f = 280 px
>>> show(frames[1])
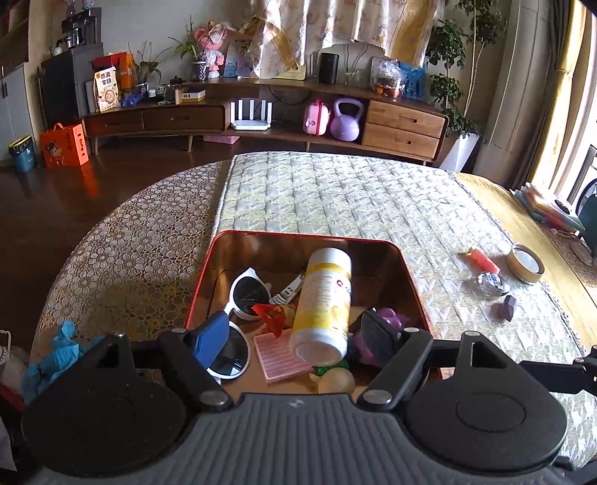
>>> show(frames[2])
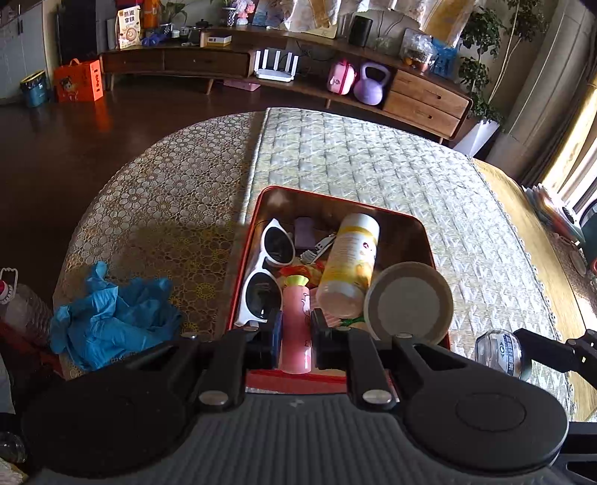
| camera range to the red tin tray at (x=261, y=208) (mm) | 269 |
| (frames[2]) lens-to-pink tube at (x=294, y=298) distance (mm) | 150 |
